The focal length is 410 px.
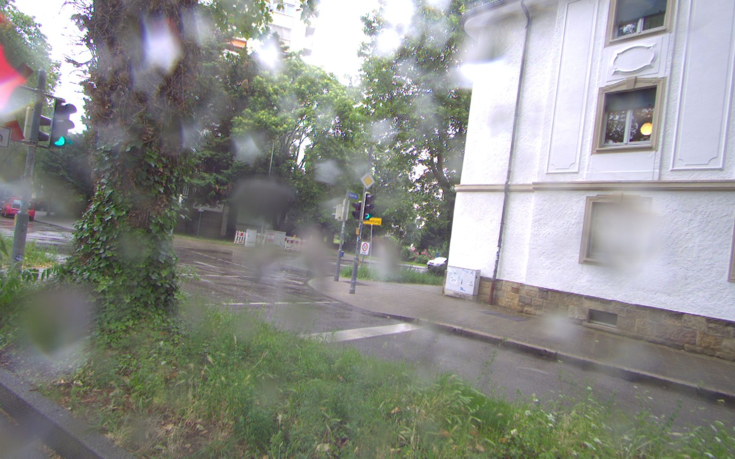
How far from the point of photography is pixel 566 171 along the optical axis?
12149 mm

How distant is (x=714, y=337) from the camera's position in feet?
30.6

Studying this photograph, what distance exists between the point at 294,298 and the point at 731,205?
10.4 m

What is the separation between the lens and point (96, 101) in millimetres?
31595

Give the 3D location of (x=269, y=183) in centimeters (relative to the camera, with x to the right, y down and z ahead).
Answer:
(-790, -357, 3275)

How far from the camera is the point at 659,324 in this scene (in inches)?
396

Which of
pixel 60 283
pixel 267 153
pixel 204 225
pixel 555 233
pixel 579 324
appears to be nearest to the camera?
pixel 60 283

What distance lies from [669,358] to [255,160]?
3006 centimetres

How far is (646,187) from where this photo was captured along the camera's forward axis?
10.6m

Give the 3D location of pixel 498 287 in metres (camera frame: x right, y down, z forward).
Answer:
(4.27, 1.83, 13.43)

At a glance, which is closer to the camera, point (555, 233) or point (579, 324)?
point (579, 324)

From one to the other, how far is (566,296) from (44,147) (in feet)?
41.1

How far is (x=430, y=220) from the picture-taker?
24.9m

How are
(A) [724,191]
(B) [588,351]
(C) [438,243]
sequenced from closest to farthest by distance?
(B) [588,351], (A) [724,191], (C) [438,243]

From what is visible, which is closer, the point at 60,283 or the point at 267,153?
the point at 60,283

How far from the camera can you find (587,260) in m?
11.4

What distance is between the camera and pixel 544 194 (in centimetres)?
1249

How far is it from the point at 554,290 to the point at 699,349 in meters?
3.41

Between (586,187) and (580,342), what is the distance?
461 cm

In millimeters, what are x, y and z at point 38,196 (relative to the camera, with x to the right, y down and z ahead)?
(-5547, -530, 6785)

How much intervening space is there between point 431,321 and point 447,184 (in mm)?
15945

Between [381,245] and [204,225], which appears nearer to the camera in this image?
[204,225]

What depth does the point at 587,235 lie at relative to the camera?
11.5 meters
